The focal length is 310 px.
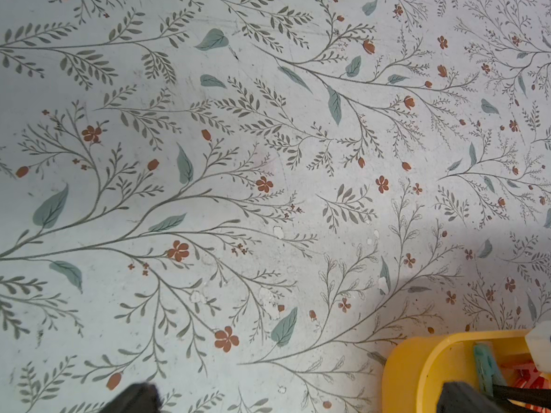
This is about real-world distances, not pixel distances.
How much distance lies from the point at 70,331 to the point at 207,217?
0.399 ft

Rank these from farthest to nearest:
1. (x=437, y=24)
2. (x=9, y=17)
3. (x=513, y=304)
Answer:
(x=437, y=24), (x=513, y=304), (x=9, y=17)

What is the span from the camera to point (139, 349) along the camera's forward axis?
24.4 cm

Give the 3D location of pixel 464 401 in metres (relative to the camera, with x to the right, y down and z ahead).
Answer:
(0.054, 0.052, 0.083)

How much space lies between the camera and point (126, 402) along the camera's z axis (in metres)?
0.080

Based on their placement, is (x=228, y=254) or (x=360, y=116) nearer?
(x=228, y=254)

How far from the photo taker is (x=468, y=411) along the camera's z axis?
8.0cm

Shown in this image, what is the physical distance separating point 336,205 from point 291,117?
94mm

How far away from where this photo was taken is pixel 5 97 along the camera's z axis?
257 mm

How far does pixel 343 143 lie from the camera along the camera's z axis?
329 mm

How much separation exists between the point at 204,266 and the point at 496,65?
474 mm

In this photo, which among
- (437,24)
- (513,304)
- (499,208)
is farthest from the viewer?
(437,24)

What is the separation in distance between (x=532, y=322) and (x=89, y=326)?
47.1 centimetres

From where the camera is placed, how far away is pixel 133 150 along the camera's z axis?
273 mm

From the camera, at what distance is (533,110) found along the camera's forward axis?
435mm

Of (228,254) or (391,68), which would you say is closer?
(228,254)

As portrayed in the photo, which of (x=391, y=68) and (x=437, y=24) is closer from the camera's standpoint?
(x=391, y=68)

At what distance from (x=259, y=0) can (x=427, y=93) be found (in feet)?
0.717

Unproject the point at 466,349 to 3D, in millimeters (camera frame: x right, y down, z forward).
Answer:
(213, 149, 324)

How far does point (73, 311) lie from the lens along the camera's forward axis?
0.239 metres

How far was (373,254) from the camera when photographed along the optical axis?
1.022 feet

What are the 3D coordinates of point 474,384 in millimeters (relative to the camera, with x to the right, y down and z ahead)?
(219, 184, 317)

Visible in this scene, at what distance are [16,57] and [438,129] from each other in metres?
0.409
